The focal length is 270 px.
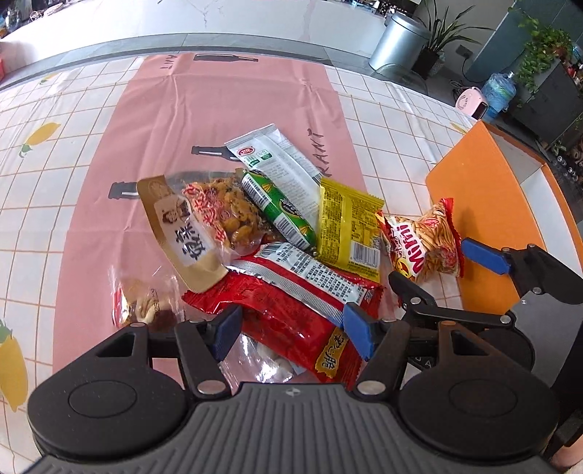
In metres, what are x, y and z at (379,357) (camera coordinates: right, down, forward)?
(0.026, 0.034, 0.074)

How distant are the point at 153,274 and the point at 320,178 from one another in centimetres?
17.4

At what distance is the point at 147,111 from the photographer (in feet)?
0.850

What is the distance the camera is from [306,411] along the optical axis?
0.052m

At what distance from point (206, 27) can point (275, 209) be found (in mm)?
1531

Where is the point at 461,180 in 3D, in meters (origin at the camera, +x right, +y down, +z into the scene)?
(0.190, -0.070, 0.258)

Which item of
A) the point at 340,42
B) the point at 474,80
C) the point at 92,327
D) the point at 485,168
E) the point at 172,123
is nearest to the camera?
the point at 92,327

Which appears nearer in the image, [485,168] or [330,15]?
[485,168]

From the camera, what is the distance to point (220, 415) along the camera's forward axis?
4.9 centimetres

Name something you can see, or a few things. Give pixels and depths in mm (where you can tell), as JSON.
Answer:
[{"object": "clear candy bag", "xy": [262, 360]}, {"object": "white checked cloth", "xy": [43, 175]}, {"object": "tan pouch", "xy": [182, 233], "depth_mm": 183}, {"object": "big red pack", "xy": [291, 306], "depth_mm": 163}, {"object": "pink runner", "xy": [226, 102], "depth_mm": 292}]

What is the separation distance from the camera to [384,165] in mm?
312

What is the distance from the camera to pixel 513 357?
0.320 ft

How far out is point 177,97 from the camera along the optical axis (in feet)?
0.914

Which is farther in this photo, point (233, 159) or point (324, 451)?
point (233, 159)

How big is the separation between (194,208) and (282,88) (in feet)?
0.790

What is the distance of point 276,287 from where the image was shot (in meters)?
0.169

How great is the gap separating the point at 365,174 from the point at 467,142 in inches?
5.09

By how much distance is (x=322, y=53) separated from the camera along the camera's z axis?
1275 millimetres
